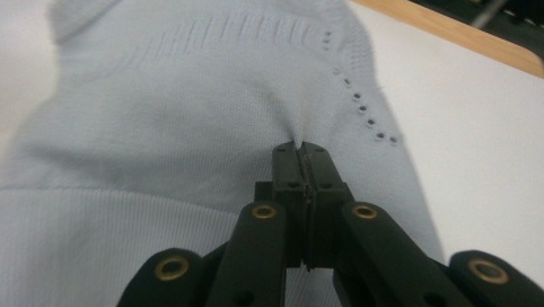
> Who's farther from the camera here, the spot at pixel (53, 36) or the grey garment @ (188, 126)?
The spot at pixel (53, 36).
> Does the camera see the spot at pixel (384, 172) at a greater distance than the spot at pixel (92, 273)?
Yes.
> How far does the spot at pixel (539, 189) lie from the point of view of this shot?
Approximately 22.8 centimetres.
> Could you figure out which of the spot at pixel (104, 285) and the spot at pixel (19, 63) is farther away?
The spot at pixel (19, 63).
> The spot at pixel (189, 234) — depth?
Approximately 15.2 centimetres.
